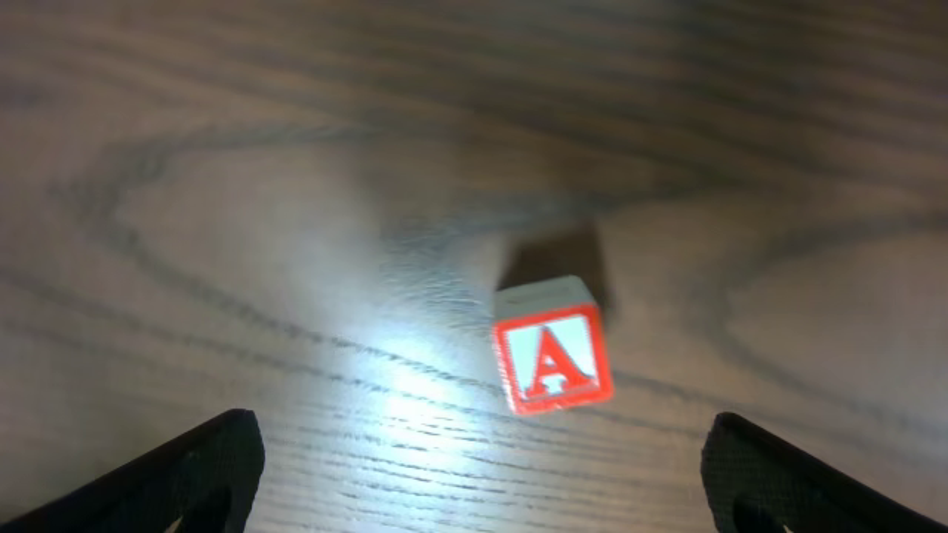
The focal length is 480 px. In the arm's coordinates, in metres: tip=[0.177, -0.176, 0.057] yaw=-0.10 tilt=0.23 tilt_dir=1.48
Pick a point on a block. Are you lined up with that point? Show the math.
Block: at (548, 320)
Where the gripper would land: (476, 319)
Error right in the picture ≈ 0.020 m
Error up in the picture ≈ 0.010 m
Picture right, in the arm's axes = (cos(yaw), sin(yaw)) = (cos(-0.10), sin(-0.10)) = (0.995, -0.100)
Picture up, in the arm's axes = (-sin(yaw), cos(yaw)) = (0.100, 0.995)
Move = error right × picture right + error up × picture up = 0.020 × (0.995, -0.100) + 0.010 × (0.100, 0.995) = (0.021, 0.008) m
Goal = tip + move = (0.177, -0.176) + (0.021, 0.008) = (0.198, -0.168) m
Length of the move = √(0.021² + 0.008²) = 0.022 m
Lined up (within 0.02 m)? 0.022 ≥ 0.02, so no
